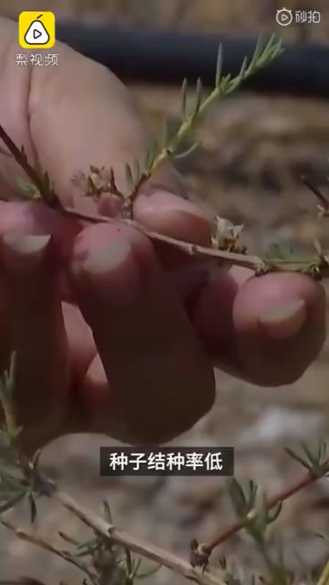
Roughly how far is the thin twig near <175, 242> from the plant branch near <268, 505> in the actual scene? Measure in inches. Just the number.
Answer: 2.2
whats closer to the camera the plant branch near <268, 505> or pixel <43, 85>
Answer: plant branch near <268, 505>
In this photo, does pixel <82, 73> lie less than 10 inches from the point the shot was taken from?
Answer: no
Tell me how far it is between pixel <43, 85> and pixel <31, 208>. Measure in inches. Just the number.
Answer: 4.0
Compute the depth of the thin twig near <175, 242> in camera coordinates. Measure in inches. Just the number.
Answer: 10.1
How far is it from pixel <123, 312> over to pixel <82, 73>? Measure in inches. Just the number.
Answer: 3.9
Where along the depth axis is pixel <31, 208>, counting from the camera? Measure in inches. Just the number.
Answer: 10.7
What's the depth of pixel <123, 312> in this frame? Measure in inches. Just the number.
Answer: 11.6
